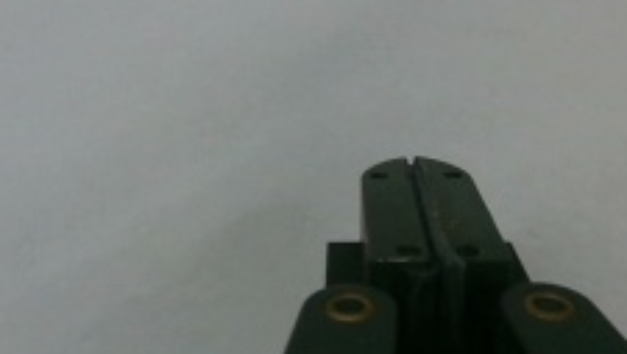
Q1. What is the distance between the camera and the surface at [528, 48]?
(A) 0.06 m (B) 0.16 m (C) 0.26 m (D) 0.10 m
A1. B

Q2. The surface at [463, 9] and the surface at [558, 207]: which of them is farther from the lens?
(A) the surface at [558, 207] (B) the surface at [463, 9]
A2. B

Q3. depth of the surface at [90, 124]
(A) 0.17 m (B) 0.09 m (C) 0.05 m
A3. A

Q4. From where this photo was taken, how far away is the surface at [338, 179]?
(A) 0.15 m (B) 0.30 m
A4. A

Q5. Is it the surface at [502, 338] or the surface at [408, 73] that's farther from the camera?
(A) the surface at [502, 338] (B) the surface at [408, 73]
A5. B

